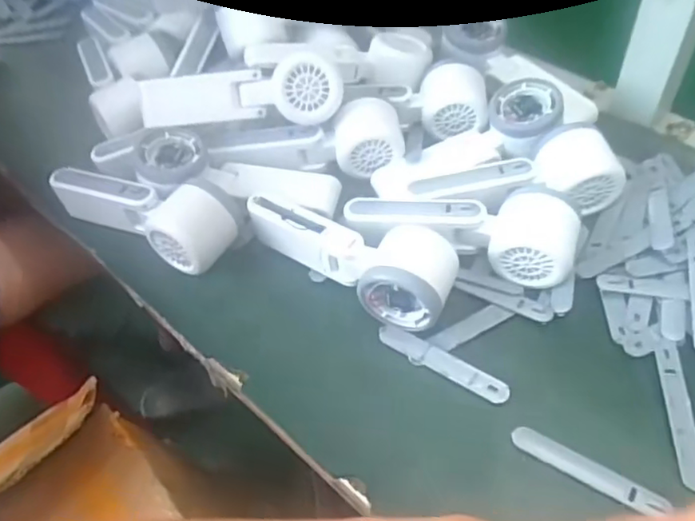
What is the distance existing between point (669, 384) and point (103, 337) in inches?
34.14

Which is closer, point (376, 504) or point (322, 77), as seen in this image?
point (376, 504)

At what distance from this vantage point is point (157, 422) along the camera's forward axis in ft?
3.562

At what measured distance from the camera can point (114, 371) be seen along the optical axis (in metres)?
1.055

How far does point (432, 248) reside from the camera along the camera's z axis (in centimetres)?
43.4

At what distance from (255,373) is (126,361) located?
73.3cm

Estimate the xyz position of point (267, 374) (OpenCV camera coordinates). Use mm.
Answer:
(-55, 78, 425)

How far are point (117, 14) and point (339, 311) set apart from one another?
43.4cm

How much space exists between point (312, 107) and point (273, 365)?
209 millimetres

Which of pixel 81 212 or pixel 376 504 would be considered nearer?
pixel 376 504

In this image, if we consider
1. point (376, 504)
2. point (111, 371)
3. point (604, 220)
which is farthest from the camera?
point (111, 371)

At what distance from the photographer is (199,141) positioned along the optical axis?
512 millimetres

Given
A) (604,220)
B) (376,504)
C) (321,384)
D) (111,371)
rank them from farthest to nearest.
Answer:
(111,371), (604,220), (321,384), (376,504)

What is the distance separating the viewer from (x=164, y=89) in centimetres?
50.2

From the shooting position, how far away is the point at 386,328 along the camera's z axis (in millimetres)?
436

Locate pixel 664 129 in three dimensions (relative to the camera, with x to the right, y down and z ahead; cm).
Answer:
(27.9, -11.6, 54.6)

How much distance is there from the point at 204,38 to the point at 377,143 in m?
0.207

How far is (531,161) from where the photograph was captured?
485mm

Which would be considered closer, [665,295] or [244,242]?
[665,295]

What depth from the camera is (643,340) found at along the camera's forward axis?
1.355 ft

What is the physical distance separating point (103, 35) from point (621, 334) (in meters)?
0.560

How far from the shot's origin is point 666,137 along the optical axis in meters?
0.530

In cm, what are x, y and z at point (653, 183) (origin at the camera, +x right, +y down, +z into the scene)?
(24.4, -6.1, 49.4)
